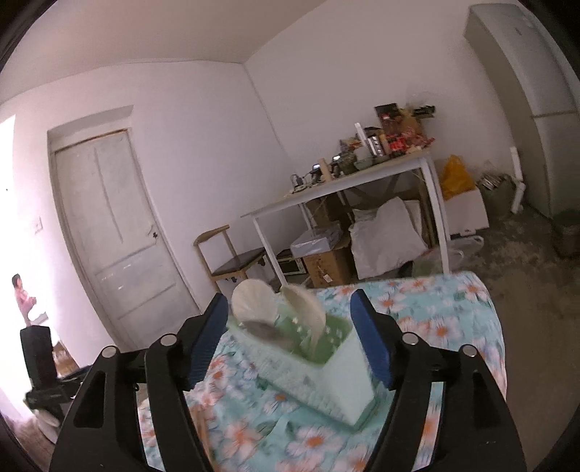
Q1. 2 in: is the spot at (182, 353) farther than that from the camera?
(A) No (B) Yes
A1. B

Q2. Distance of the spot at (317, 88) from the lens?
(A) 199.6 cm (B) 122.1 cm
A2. A

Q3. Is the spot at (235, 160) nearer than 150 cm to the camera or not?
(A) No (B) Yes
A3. A

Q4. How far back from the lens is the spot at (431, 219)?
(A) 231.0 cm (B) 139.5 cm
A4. B

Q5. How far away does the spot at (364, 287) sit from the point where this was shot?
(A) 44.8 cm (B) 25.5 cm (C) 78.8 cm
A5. A

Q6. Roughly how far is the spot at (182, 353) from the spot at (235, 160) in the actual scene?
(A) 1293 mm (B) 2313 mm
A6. B

